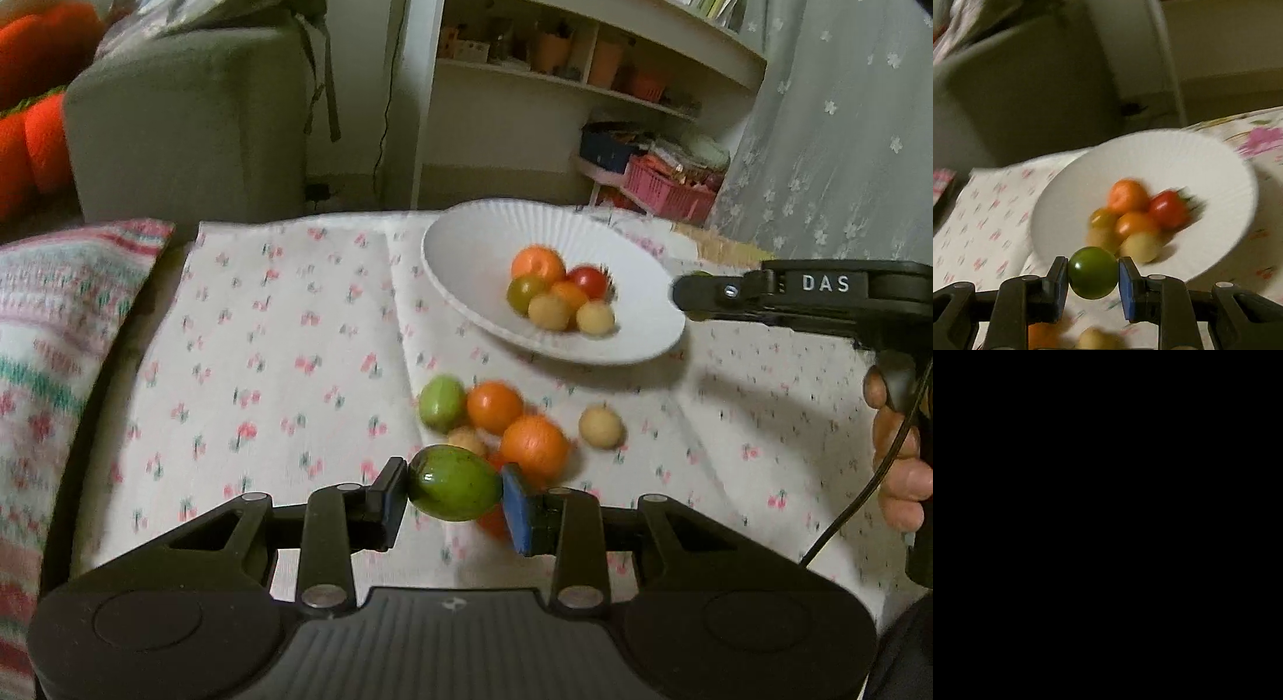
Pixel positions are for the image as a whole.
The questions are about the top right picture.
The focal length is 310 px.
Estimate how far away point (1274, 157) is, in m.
0.316
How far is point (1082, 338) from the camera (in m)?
0.208
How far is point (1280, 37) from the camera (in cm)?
94.0
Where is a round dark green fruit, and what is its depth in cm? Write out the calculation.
Pixel: (1093, 278)
Endpoints: (1093, 246), (1093, 300)
Span in the image = 300 - 246 = 54 px
Physical span ≈ 2.5 cm
Distance from the camera = focal length · physical span / span in the image = 310 · 2.5 / 54 = 14.4 cm
